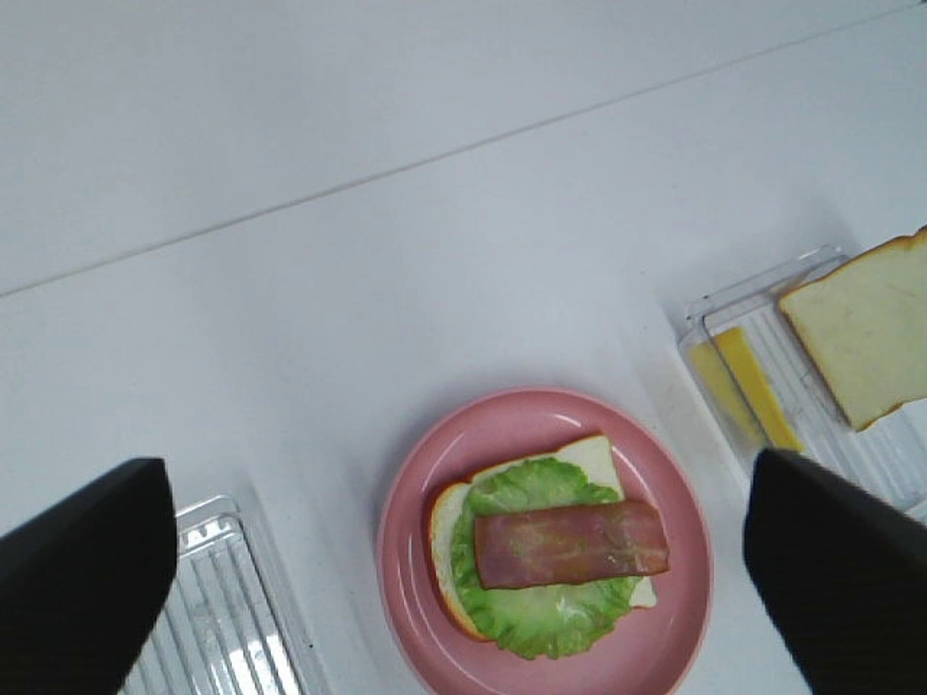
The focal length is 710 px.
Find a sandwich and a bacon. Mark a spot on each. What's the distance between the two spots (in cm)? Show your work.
Sandwich: at (545, 556), depth: about 43.5 cm
Bacon: at (590, 542), depth: about 44.2 cm
Difference in the image plane: about 2.9 cm
Depth difference = 44.2 - 43.5 = 0.7 cm
Straight-line distance = sqrt(difference in the image plane^2 + depth difference^2) = sqrt(2.9^2 + 0.7^2) = 3.0 cm
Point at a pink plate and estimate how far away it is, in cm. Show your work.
Location: (642, 659)
Edges: (378, 541), (707, 541)
Apparent size = 707 - 378 = 329 px
True size: about 20.8 cm
Depth = focal length * true size / apparent size = 710 * 20.8 / 329 = 44.9 cm
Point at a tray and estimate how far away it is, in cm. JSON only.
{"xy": [884, 456], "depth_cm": 53.0}
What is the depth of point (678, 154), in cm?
58.7
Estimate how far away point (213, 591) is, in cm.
43.5
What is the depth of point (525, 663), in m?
0.440
